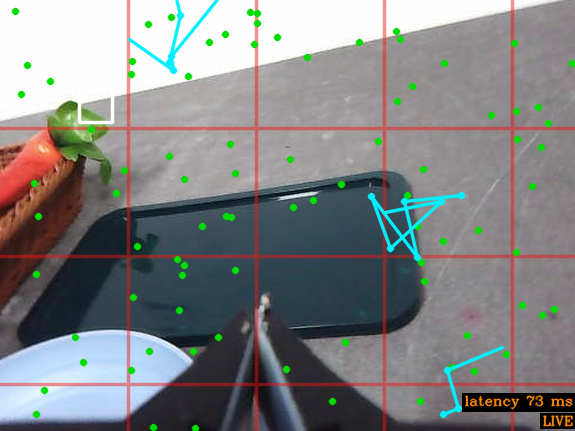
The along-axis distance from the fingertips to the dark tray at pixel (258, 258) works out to 21.1 cm.
